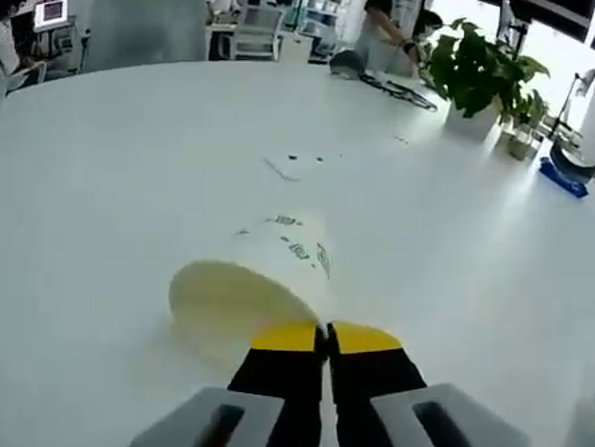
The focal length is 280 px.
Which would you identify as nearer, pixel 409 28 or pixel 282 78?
pixel 282 78

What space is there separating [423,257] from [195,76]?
0.595 meters

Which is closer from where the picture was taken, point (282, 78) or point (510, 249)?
point (510, 249)

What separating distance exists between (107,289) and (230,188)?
152 mm

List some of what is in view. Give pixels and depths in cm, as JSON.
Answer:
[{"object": "table", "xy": [90, 177], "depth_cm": 23.5}, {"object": "lone cup", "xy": [253, 284], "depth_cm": 11.4}]

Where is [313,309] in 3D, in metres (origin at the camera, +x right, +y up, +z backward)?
(0.006, -0.035, -0.112)

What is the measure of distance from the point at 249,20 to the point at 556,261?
2710 mm

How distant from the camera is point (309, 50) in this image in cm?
259.9

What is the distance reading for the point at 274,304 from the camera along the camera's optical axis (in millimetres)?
115

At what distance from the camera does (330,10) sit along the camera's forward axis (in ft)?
14.397

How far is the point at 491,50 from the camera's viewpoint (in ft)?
1.456

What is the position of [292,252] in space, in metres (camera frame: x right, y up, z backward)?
(-0.003, -0.013, -0.130)

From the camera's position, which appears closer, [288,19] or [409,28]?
[409,28]

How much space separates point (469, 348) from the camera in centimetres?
16.6

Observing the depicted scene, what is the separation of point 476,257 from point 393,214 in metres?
0.101

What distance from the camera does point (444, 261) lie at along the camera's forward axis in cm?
23.8

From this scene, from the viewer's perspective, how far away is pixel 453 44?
503 millimetres

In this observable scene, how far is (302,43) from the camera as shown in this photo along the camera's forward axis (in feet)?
8.280
